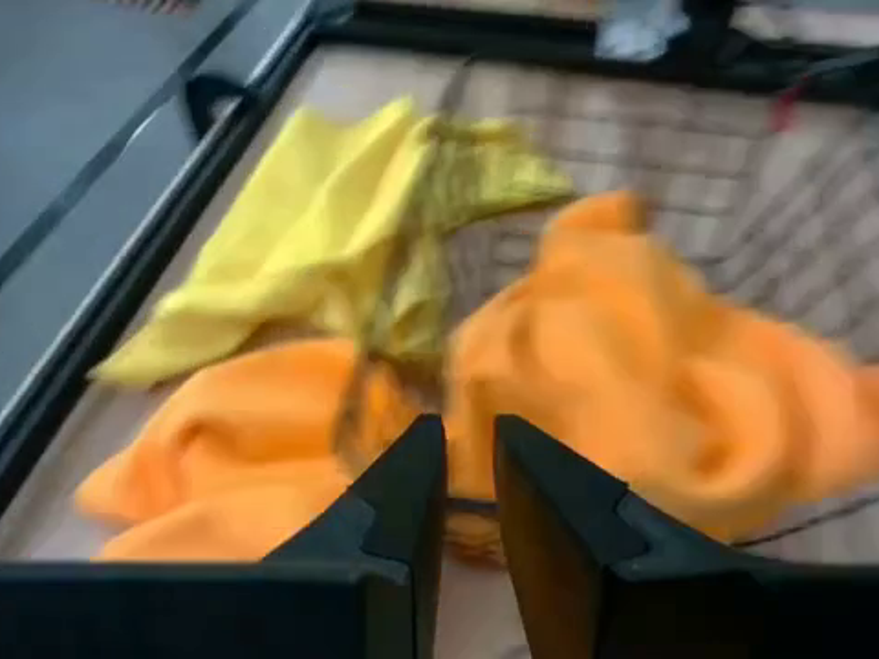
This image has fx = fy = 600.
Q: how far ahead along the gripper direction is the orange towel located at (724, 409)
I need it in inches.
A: ~5.3 in
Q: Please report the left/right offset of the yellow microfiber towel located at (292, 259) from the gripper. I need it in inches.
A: 3.6 in left
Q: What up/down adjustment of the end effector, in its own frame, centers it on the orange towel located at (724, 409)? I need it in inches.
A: 2.4 in down
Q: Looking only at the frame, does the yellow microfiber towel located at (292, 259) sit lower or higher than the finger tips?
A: higher
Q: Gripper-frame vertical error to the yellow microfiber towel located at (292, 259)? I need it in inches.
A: 1.2 in down
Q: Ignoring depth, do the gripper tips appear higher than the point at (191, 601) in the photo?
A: yes
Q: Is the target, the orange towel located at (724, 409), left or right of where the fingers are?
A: right
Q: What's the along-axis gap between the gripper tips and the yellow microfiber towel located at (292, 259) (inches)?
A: ~11.2 in
